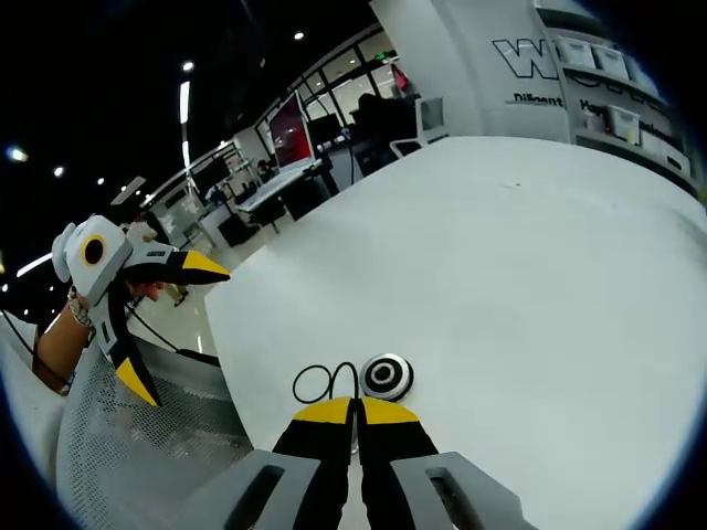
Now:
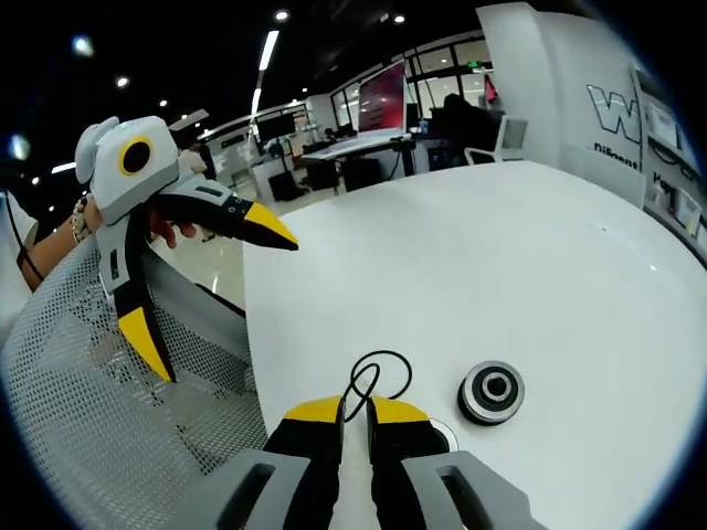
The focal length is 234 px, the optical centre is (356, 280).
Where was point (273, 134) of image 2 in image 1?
[210, 183]
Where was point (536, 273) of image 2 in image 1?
[436, 259]
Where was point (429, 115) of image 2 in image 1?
[350, 119]
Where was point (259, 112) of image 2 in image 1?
[192, 163]
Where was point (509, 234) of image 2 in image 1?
[414, 229]
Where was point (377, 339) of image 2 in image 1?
[306, 356]
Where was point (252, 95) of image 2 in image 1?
[181, 149]
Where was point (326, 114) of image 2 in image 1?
[255, 147]
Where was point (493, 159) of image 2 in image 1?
[418, 145]
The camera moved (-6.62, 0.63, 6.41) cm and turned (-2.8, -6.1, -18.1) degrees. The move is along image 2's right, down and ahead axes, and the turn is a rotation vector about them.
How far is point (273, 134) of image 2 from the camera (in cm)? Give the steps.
Match in image 1: (210, 183)
Lens distortion: too large to triangulate
Depth ≈ 263.0 cm
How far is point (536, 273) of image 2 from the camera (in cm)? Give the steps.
Match in image 1: (436, 259)
Lens distortion: too large to triangulate
Depth ≈ 20.7 cm
